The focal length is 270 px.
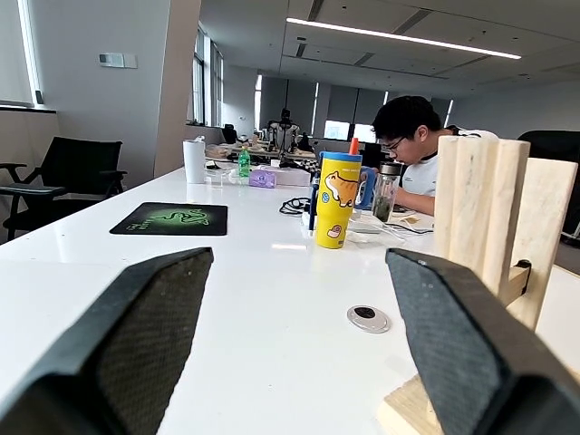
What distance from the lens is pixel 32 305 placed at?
1.090 ft

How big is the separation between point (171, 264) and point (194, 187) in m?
1.060

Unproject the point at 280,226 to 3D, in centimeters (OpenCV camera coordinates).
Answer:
(-4.0, -2.8, 71.5)

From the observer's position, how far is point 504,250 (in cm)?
13.2

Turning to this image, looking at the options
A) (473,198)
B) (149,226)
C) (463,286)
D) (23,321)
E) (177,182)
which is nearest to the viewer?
(463,286)

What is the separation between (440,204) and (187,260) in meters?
0.131

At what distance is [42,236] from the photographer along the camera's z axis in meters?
0.517

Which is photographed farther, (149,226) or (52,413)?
(149,226)

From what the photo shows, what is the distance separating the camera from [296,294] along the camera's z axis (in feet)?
1.363

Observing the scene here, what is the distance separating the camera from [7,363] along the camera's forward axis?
251 mm

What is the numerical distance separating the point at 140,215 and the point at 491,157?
743 millimetres

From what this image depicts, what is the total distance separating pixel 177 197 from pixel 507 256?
0.914 metres

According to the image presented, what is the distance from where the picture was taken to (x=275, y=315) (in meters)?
0.362

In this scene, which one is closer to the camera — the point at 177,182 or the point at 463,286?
the point at 463,286

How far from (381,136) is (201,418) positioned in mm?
1095

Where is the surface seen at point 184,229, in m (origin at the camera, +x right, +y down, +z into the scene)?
(-0.255, -0.016, 0.627)

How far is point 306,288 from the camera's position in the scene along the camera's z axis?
1.421 ft

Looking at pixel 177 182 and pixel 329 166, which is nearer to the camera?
pixel 329 166

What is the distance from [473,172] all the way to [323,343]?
252mm

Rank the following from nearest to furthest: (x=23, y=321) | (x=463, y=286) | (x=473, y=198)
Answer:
(x=463, y=286)
(x=473, y=198)
(x=23, y=321)

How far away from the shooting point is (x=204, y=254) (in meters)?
0.093

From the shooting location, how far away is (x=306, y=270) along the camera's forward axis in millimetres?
495

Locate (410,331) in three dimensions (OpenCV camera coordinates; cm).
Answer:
(3.4, 2.8, 8.1)
